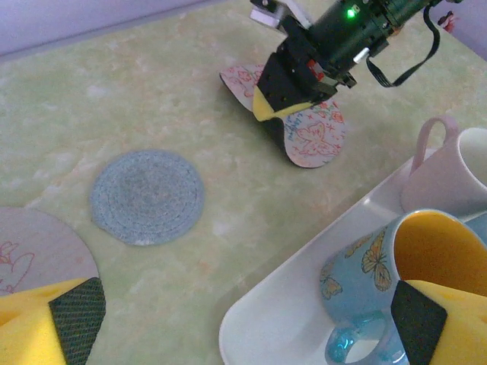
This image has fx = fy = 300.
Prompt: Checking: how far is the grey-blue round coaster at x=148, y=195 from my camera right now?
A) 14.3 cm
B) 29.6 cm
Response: B

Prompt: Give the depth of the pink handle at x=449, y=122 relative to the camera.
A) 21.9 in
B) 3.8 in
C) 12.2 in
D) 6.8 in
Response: C

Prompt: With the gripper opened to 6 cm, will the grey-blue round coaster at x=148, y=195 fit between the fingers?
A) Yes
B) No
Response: B

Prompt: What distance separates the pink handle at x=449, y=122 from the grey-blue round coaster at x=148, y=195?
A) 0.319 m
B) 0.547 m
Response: A

